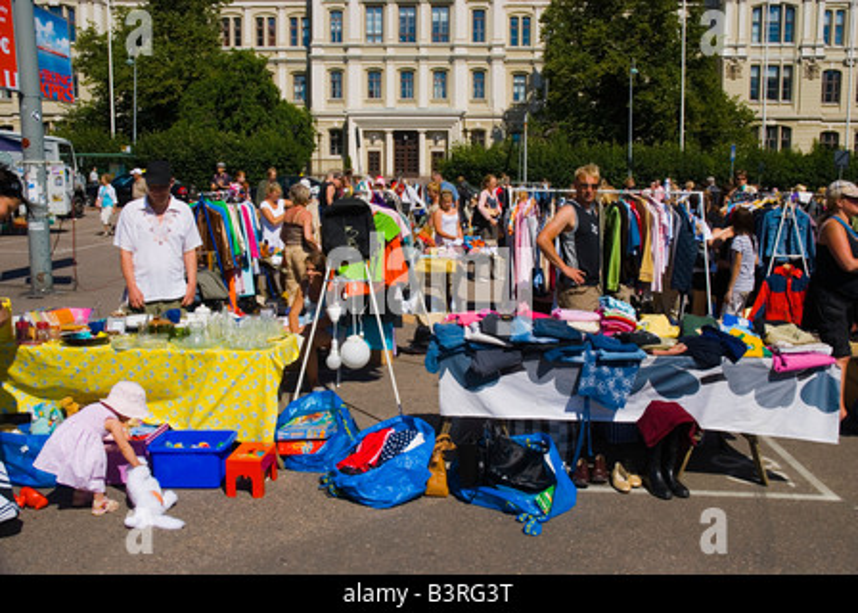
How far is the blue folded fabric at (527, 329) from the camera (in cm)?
570.3
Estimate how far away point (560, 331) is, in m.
5.723
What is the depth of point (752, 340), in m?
5.926
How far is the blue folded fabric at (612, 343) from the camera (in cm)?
572.7
